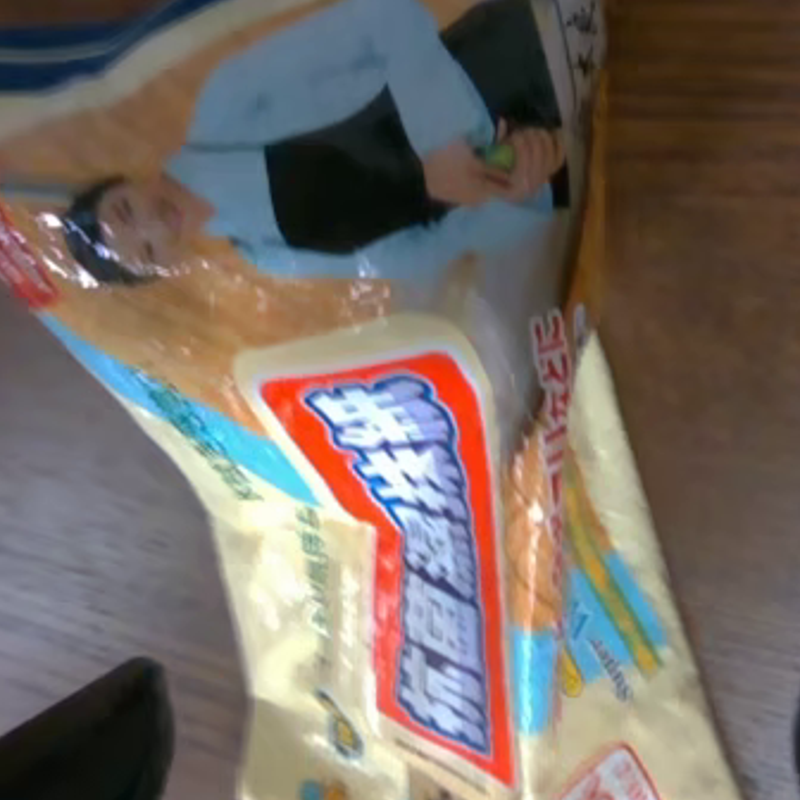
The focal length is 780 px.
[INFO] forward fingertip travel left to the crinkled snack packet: 4.9 cm.
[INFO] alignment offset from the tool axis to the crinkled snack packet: 3.3 cm to the left, 5.5 cm up.
